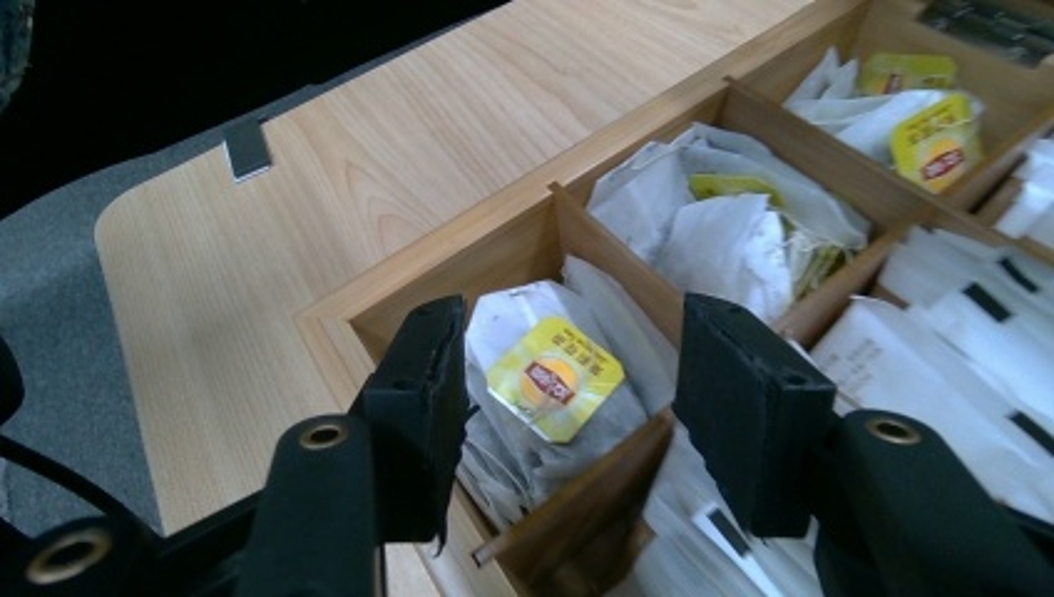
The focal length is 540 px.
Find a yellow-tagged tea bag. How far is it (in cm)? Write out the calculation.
Pixel: (555, 379)
Edges: (516, 343), (592, 411)
Apparent size = sqrt((592 - 516)^2 + (411 - 343)^2) = 102 px
Physical size ≈ 2.7 cm
Depth = focal length * physical size / apparent size = 540 * 2.7 / 102 = 14.3 cm
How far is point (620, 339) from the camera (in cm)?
15.0
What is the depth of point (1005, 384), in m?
0.111
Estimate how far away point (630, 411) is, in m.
0.141
